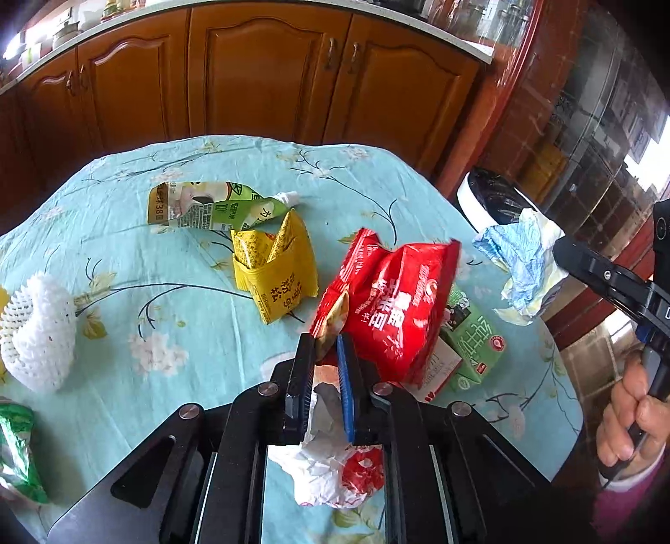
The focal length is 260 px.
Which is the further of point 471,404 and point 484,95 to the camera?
point 484,95

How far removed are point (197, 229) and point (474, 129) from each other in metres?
0.95

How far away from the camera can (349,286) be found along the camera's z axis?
0.13m

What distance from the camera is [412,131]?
771 millimetres

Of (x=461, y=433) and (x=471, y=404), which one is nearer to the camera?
(x=461, y=433)

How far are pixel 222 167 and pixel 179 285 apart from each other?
0.17m

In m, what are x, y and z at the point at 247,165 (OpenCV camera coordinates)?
(-0.092, -0.134, 0.289)

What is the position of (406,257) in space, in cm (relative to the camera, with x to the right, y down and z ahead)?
(4.3, -0.9, 12.7)

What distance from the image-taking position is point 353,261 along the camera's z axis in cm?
13.6

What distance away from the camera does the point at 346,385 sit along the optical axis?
0.269ft

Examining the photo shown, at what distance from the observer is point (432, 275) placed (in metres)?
0.12

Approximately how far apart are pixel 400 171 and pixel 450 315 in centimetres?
24.8

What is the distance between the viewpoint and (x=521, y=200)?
35.8 centimetres

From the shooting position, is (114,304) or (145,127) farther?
(145,127)

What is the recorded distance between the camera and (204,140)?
43.2 centimetres

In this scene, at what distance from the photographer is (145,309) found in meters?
0.16

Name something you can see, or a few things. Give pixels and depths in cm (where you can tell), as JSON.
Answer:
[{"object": "green-and-white milk carton", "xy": [473, 347], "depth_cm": 15.4}, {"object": "crinkled green foil wrapper", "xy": [16, 451]}, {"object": "flattened green-and-white drink pouch", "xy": [196, 205], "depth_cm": 19.3}, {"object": "crumpled blue-and-white paper wad", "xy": [523, 263], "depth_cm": 11.1}, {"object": "red crisp packet", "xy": [389, 301], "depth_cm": 12.4}, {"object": "white foam fruit net", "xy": [37, 330]}]

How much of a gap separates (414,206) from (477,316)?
171 millimetres
